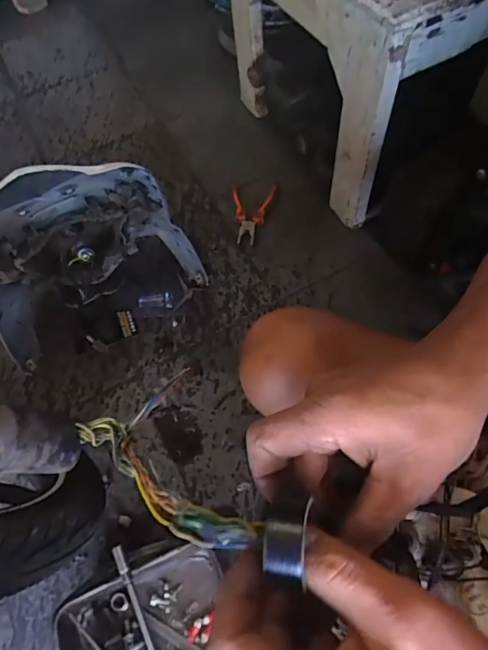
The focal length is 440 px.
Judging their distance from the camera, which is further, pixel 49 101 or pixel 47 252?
pixel 49 101

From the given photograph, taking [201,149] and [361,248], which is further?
[201,149]

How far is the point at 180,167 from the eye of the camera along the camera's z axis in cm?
100.5

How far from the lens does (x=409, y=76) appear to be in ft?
2.023

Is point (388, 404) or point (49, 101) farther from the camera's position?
point (49, 101)

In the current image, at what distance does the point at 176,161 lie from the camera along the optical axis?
39.76 inches

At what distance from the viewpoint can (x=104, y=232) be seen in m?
0.852

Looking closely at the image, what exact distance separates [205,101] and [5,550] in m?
0.973

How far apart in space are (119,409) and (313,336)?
20.55 inches

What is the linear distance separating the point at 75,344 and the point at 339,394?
0.710 meters

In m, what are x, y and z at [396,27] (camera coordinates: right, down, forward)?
(0.193, -0.376, 0.533)

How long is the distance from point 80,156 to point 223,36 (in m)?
0.488

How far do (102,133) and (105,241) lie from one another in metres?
0.403

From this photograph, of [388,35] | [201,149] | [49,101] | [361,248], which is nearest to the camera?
[388,35]

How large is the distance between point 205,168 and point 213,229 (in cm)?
15.3

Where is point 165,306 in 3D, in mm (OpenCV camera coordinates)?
(-152, -37, 862)

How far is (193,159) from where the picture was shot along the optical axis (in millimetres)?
979

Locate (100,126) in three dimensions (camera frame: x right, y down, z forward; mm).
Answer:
(-365, -506, 1101)

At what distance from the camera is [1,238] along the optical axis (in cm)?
71.1

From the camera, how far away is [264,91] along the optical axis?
95.7cm

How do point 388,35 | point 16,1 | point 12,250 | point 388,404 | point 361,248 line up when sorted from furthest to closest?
point 16,1
point 361,248
point 12,250
point 388,35
point 388,404

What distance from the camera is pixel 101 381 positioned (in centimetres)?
82.7

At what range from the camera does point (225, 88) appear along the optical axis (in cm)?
101.0
